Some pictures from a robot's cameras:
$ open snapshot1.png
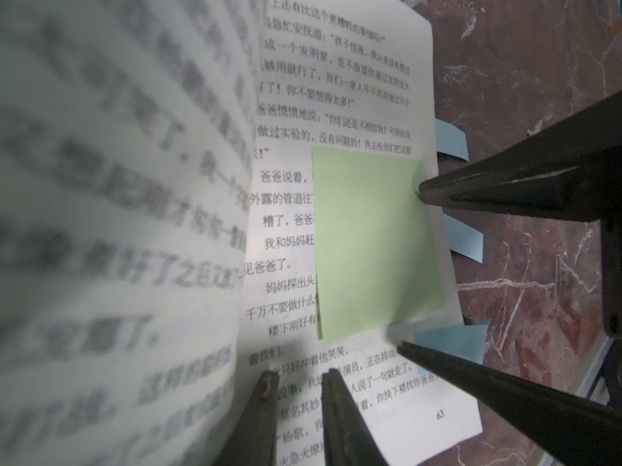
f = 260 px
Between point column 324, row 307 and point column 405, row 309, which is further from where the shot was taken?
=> Point column 405, row 309
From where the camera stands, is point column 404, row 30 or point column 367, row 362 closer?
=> Point column 367, row 362
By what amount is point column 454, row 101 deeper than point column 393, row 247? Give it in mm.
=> About 49 millimeters
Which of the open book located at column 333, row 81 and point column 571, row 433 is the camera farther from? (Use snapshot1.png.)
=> The open book located at column 333, row 81
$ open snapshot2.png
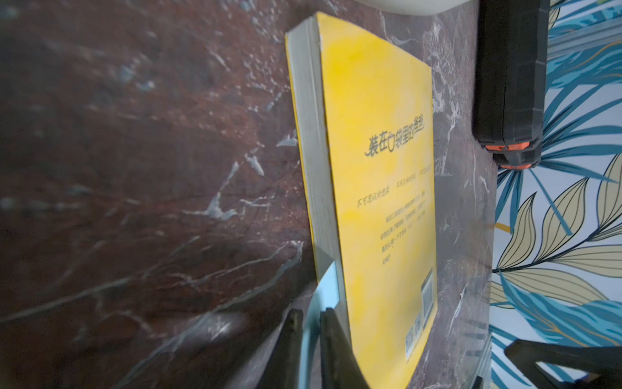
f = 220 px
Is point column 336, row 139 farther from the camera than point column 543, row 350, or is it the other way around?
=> Point column 543, row 350
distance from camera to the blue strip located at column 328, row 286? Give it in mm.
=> About 99 millimeters
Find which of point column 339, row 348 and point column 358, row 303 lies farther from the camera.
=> Point column 358, row 303
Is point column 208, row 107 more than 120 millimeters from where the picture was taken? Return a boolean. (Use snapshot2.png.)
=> False
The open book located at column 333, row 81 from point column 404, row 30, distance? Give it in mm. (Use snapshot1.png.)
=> About 74 millimeters
